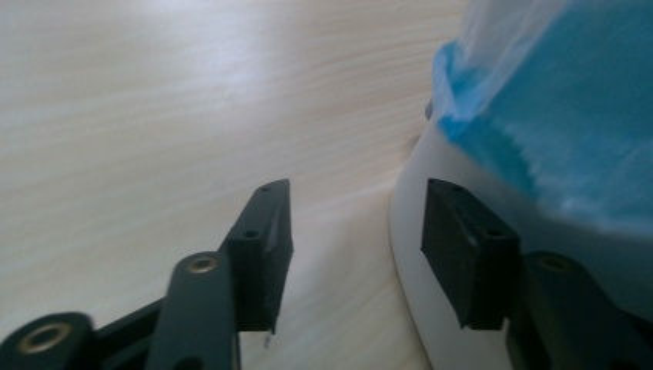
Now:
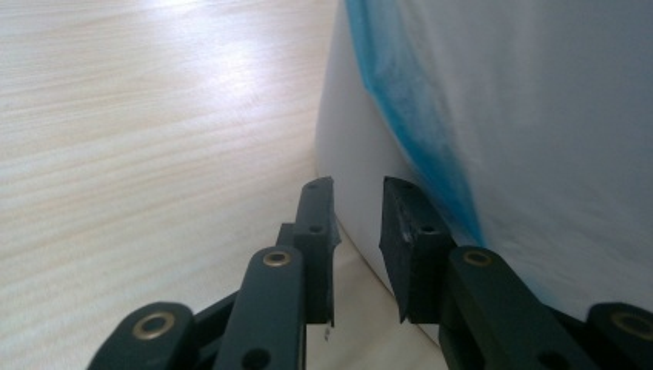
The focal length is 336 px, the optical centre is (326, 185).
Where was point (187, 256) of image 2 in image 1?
[164, 203]
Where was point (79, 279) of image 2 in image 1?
[64, 220]
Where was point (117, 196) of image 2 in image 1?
[99, 150]
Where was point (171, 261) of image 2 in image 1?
[149, 206]
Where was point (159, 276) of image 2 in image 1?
[138, 219]
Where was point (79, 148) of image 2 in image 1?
[62, 107]
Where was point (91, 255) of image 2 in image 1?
[75, 199]
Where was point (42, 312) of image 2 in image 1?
[31, 245]
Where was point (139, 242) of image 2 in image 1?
[119, 190]
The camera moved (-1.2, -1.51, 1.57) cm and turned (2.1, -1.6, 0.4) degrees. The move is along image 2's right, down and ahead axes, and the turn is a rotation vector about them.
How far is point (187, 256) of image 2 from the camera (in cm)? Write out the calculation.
In image 1: (164, 203)
Lens distortion: small
With the camera's turn undone = (164, 203) rotated by (-2.1, 1.6, -0.4) degrees = (175, 216)
Parallax in y = 216 - 256 = -40 px
Pixels from centre = 216 - 185 = 31 px
Depth = (focal length · move down - pixels from centre · move ahead) / parallax = (336 · (-1.51) - 31 · 1.57) / (-40) = (-507.36 - 48.67) / (-40) = -556.03 / (-40) = 13.9 cm
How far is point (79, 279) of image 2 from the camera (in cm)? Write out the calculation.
In image 1: (64, 220)
Lens distortion: small
With the camera's turn undone = (64, 220) rotated by (-2.1, 1.6, -0.4) degrees = (78, 233)
Parallax in y = 233 - 279 = -46 px
Pixels from centre = 233 - 185 = 48 px
Depth = (focal length · move down - pixels from centre · move ahead) / parallax = (336 · (-1.51) - 48 · 1.57) / (-46) = (-507.36 - 75.36) / (-46) = -582.72 / (-46) = 12.7 cm
